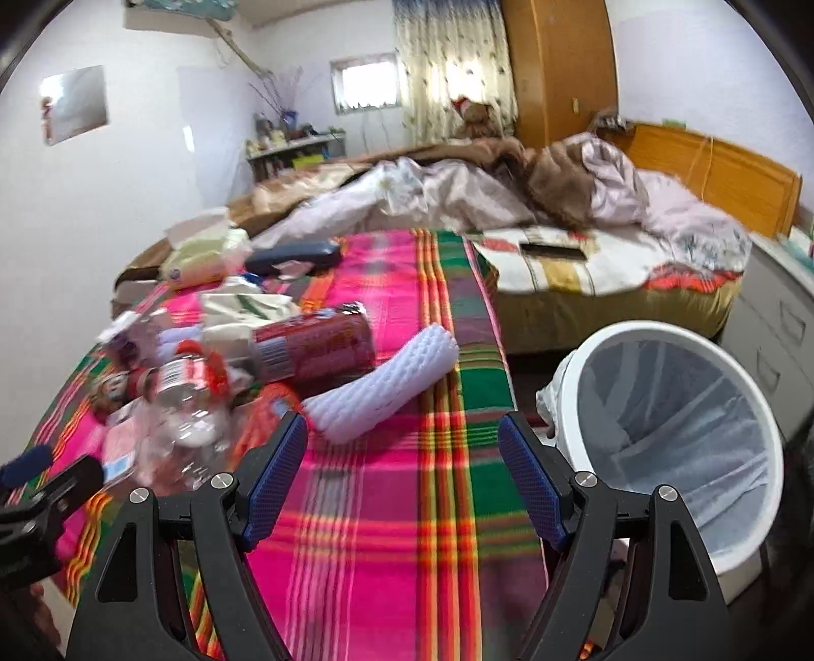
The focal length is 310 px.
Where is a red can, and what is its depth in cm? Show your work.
Position in the image: (331, 340)
Endpoints: (256, 358), (371, 333)
Span in pixels = √((371 − 256)² + (358 − 333)²) = 118 px
Physical span ≈ 8.2 cm
Depth = focal length × physical span / span in pixels = 310 × 8.2 / 118 = 21.5 cm
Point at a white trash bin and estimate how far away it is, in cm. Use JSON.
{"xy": [648, 404], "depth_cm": 26.6}
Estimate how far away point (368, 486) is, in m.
0.167
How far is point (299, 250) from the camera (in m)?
0.394
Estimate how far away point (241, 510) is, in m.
0.064
